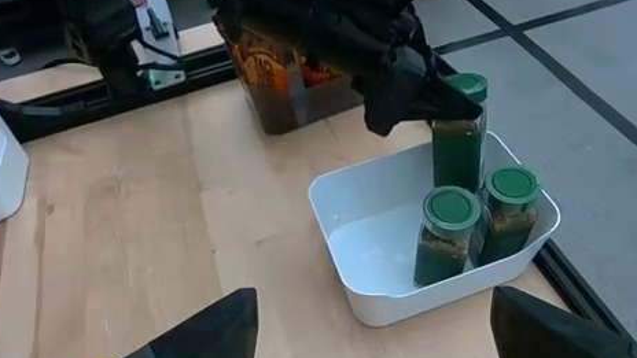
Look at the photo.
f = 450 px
If this photo were rotated 180 degrees, would the green-lidded jar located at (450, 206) end up right of centre?
(1) yes
(2) no
2
If a tool sits on the left side of the green-lidded jar in the camera's view and pushes it sideways, will the green-lidded jar move away from the gripper?
(1) no
(2) yes
2
